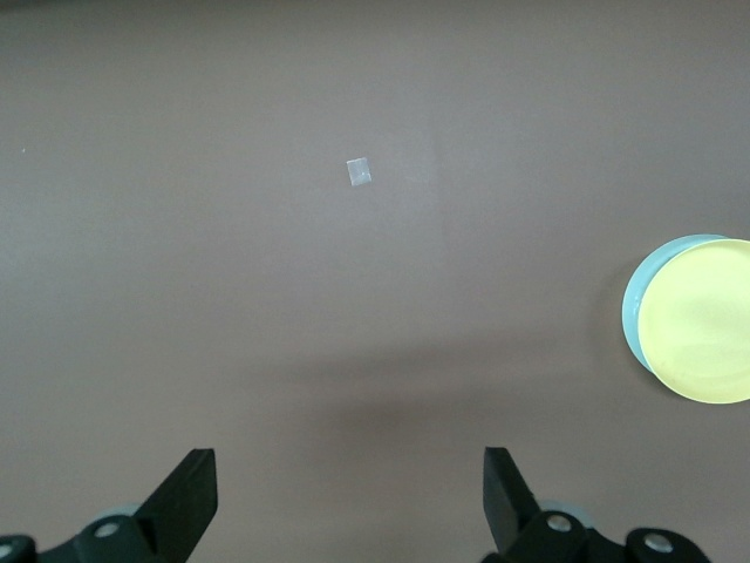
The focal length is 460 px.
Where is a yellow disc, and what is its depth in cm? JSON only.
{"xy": [694, 317], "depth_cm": 52.2}
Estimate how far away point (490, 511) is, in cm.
14.1
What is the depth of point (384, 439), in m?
0.569
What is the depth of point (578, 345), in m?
0.545
